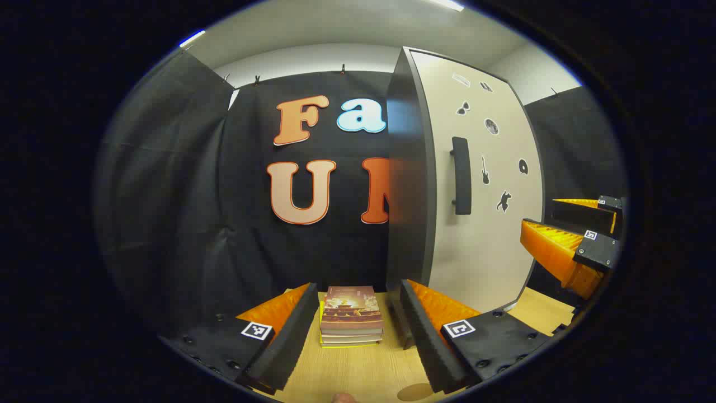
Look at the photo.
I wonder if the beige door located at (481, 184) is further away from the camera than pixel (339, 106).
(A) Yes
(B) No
(B) No
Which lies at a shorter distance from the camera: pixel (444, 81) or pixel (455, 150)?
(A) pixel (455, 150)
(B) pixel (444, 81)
(A) pixel (455, 150)
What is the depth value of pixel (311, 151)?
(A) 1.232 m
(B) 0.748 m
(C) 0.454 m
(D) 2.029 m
(B) 0.748 m
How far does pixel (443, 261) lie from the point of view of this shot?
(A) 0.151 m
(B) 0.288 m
(B) 0.288 m
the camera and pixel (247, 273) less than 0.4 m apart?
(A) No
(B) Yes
(A) No
